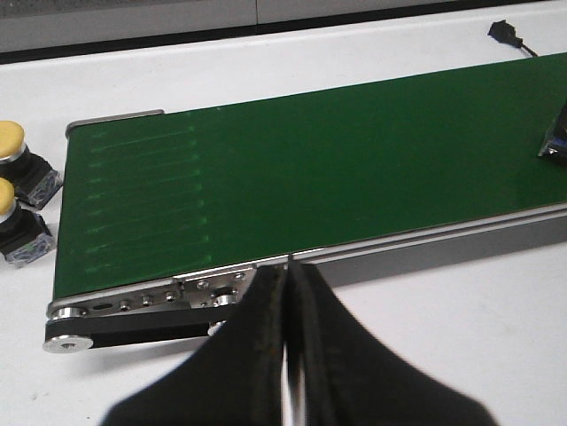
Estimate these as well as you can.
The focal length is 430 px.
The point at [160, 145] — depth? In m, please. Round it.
0.34m.

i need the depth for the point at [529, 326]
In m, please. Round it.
0.33m from the camera.

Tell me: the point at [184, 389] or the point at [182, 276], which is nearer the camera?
That would be the point at [184, 389].

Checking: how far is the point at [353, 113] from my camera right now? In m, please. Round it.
It's roughly 0.36m from the lens.

